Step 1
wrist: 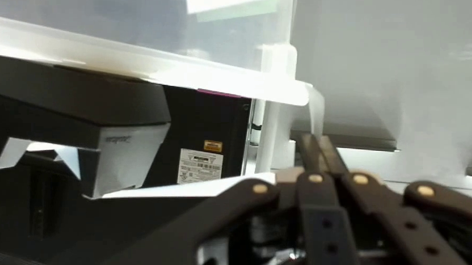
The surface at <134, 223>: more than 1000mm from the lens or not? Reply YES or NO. NO
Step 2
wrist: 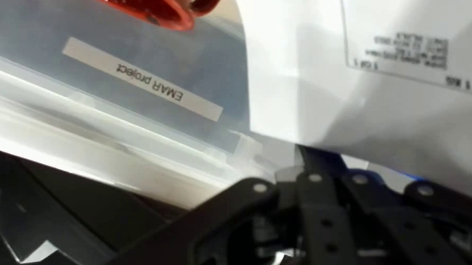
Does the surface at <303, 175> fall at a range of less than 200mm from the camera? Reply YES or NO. YES
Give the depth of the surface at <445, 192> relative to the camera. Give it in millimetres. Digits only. 117
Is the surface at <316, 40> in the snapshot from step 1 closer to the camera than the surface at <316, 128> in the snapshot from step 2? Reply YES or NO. NO
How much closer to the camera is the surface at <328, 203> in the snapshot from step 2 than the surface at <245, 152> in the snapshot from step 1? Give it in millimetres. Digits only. 631
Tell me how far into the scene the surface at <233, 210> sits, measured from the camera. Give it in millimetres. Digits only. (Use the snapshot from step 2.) 108
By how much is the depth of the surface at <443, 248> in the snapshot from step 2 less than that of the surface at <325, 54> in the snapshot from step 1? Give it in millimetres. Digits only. 1037
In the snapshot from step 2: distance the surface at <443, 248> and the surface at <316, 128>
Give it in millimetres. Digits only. 69
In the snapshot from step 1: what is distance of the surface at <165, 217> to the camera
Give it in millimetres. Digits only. 802
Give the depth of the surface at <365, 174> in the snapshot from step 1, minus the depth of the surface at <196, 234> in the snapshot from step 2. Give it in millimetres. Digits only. 31
